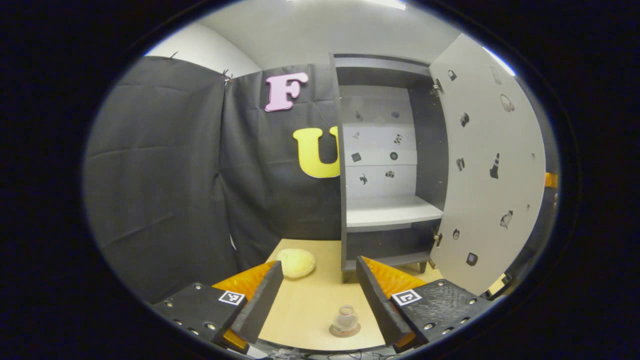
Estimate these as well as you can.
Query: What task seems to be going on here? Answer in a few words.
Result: Perhaps picking up tabletop objects
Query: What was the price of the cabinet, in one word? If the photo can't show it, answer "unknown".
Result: Unknown
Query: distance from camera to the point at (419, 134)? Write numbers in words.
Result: sixty centimetres
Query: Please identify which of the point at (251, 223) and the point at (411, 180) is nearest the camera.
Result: the point at (411, 180)
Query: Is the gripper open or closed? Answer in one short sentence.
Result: The gripper is open.
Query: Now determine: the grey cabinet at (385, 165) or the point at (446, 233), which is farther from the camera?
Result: the grey cabinet at (385, 165)
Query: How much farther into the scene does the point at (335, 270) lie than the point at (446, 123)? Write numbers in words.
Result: twenty-eight centimetres
